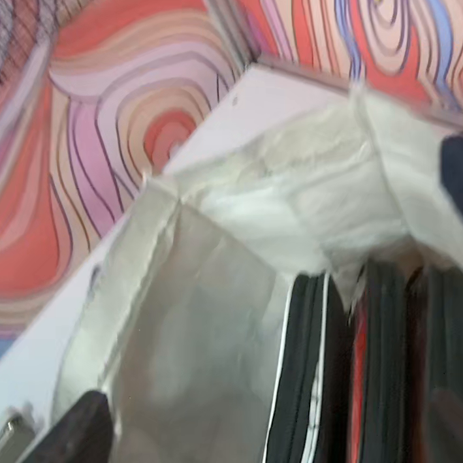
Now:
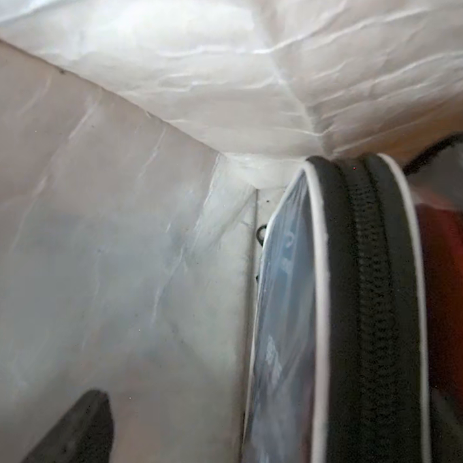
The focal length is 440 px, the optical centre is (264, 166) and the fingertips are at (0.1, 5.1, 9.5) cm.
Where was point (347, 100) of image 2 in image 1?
[335, 239]
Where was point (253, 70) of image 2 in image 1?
[290, 227]
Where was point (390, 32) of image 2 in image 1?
[346, 214]
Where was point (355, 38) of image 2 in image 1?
[332, 216]
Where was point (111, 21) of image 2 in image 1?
[239, 209]
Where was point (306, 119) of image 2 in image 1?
[318, 248]
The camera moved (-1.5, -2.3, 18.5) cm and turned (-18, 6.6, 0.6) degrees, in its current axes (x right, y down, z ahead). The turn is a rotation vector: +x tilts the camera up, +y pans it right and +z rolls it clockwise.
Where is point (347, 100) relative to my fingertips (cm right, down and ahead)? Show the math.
In image 1: (335, 239)
Lens distortion: small
With the camera's turn undone = (335, 239) rotated by (18, -6.6, -0.6) degrees = (283, 99)
Disparity in x = 283 - 347 = -64 px
Pixels from centre = 283 - 264 = 19 px
Depth = (focal length · move right - pixels from centre · move ahead) / disparity = (440 · (-1.5) - 19 · 18.5) / (-64) = (-660 - 351.5) / (-64) = -1011.5 / (-64) = 15.8 cm
Right of the camera ≈ 3.0 cm
Down from the camera ≈ -2.2 cm
Offset = (right, down, depth) - fingertips = (3.0, -2.2, 15.8) - (0.1, 5.1, 9.5) = (2.9, -7.3, 6.3) cm
Between the fingers? no
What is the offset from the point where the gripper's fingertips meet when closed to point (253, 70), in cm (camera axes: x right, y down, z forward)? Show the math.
In image 1: (290, 227)
Lens distortion: small, but non-square pixels can throw off triangulation
Estimated depth ≈ 13.2 cm
Right of the camera ≈ -0.3 cm
Down from the camera ≈ -2.7 cm
Offset = (right, down, depth) - fingertips = (-0.3, -2.7, 13.2) - (0.1, 5.1, 9.5) = (-0.4, -7.8, 3.7) cm
Between the fingers? no
